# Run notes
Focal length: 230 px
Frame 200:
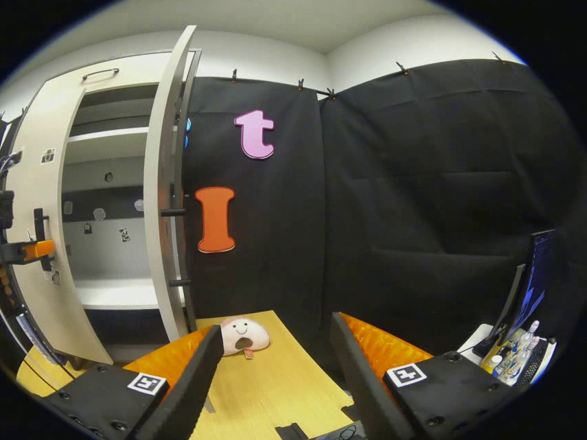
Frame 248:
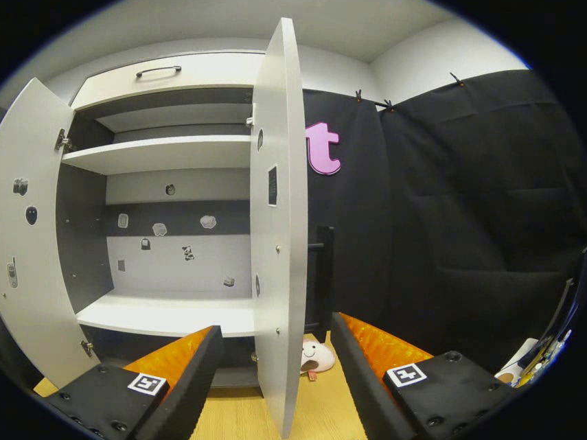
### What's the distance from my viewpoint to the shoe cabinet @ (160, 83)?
32.5 cm

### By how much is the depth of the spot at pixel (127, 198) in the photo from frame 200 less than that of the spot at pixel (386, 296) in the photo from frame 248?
40.4 cm

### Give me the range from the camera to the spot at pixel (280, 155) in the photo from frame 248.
19.1 cm

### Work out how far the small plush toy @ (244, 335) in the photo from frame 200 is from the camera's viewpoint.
63.5 cm

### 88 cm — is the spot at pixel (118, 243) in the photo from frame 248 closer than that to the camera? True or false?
true

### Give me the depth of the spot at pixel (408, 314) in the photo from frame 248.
84.4 cm

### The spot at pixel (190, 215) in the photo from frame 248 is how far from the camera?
61.0 cm

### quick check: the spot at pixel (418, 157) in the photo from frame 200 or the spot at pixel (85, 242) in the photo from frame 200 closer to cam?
the spot at pixel (85, 242) in the photo from frame 200

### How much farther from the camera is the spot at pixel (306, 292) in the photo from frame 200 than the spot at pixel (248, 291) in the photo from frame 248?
37.1 cm

